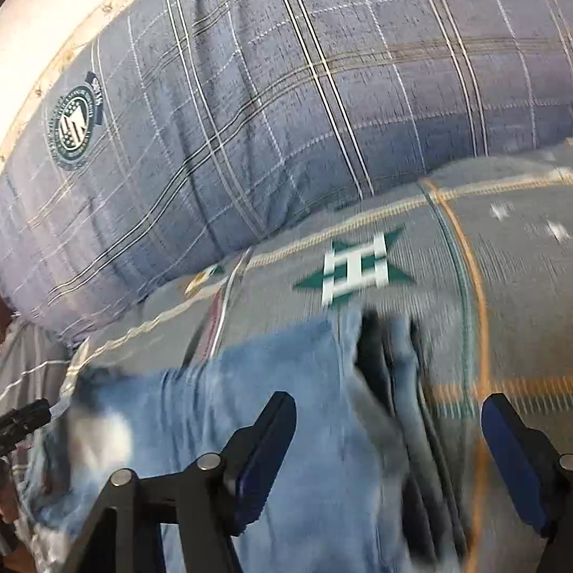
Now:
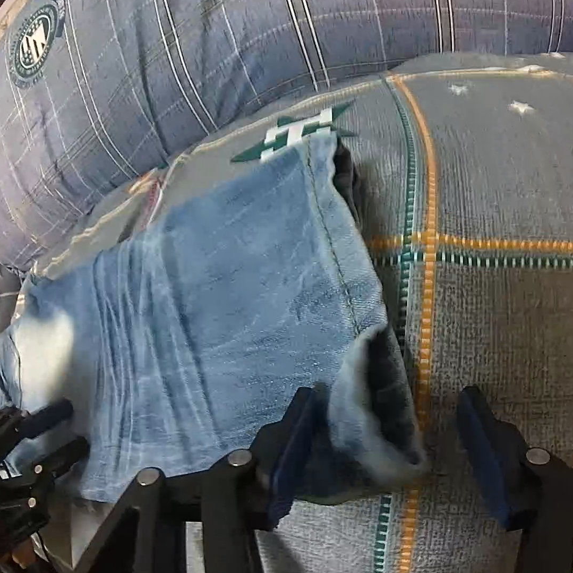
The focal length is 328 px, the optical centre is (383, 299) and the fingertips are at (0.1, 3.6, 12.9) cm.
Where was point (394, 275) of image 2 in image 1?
[454, 426]
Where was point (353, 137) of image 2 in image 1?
[408, 279]
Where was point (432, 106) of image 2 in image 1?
[477, 237]
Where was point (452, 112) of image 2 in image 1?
[496, 244]
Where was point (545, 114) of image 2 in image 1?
out of view
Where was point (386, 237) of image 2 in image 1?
[447, 390]
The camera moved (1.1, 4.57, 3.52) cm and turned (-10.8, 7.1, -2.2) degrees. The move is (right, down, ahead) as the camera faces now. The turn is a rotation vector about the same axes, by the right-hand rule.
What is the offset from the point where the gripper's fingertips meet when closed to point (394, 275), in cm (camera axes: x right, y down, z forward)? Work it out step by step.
Match in image 1: (454, 426)
Lens distortion: too large to triangulate
Depth: about 14.3 cm
Right of the camera = (x - centre x) * depth / focal length = (394 - 383) * 14.3 / 328 = 0.5 cm
Down from the camera = (y - centre y) * depth / focal length = (275 - 299) * 14.3 / 328 = -1.0 cm
From the fingertips = (right, down, depth) - fingertips = (0.5, -1.0, 14.3) - (0.1, 3.6, 12.9) = (0.4, -4.6, 1.4) cm
Would the fingertips close on that exact spot? no
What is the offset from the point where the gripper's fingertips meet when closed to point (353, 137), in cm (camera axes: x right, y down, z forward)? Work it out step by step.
Match in image 1: (408, 279)
Lens distortion: too large to triangulate
Depth: about 19.7 cm
Right of the camera: about -2.0 cm
Down from the camera: about -10.8 cm
From the fingertips = (right, down, depth) - fingertips = (-2.0, -10.8, 19.7) - (0.1, 3.6, 12.9) = (-2.1, -14.4, 6.8) cm
Would the fingertips close on that exact spot? no
